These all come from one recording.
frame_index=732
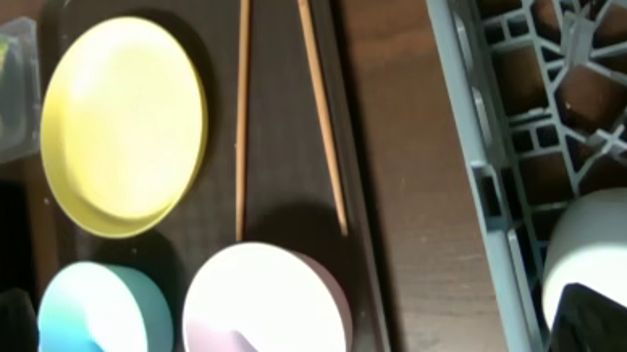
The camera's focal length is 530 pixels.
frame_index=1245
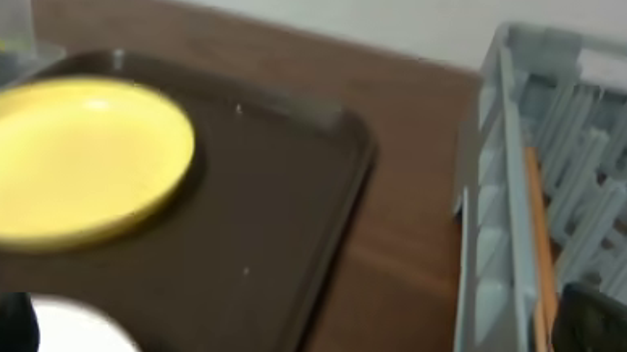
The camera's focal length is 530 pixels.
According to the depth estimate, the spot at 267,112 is 18 inches from the camera.
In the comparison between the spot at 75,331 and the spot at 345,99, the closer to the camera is the spot at 75,331.
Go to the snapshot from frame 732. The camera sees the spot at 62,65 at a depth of 18 inches.
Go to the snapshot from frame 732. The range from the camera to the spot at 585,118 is 12 inches.
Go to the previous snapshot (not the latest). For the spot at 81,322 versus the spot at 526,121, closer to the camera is the spot at 526,121.
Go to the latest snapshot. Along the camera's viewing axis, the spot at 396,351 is 12 inches out.
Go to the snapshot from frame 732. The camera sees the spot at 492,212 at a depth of 10 inches.
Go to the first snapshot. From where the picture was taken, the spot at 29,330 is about 4 inches away.
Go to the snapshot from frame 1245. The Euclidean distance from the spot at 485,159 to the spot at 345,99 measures 8 inches.
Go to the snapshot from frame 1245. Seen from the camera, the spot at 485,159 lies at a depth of 13 inches.
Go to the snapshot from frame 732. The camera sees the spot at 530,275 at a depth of 12 inches.
